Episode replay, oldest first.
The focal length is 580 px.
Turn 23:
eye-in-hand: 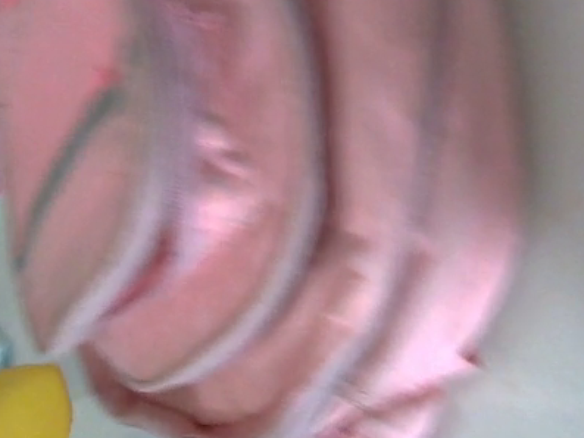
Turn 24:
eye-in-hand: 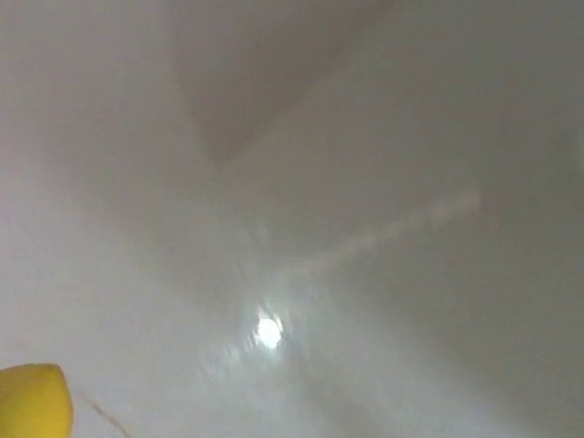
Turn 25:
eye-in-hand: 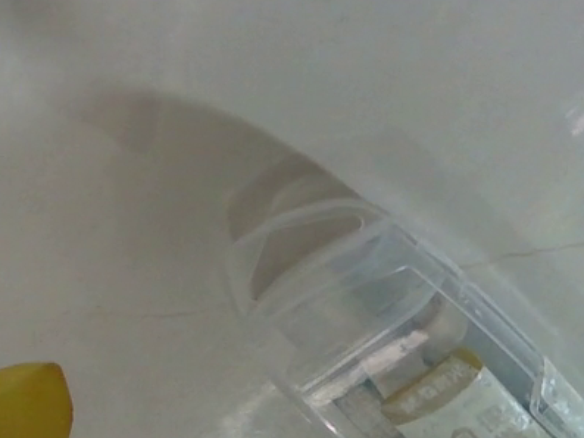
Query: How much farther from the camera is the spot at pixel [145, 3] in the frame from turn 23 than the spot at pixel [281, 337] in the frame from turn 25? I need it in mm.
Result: 58 mm
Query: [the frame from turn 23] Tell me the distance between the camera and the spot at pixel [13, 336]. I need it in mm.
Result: 587 mm
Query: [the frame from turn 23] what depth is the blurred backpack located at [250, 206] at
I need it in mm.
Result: 196 mm
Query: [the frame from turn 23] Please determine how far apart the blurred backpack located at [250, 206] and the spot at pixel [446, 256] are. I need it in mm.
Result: 68 mm
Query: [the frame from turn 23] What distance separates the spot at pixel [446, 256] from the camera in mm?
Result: 191 mm
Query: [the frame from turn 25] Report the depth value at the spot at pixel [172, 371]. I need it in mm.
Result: 136 mm
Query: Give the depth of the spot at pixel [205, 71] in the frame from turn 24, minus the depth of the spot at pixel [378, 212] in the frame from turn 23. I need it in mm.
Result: -73 mm
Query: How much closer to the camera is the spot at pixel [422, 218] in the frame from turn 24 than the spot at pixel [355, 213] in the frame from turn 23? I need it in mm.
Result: 75 mm
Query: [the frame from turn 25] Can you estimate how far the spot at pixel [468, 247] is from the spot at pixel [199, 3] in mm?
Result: 71 mm
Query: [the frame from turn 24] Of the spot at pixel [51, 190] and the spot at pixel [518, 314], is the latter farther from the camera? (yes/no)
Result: no
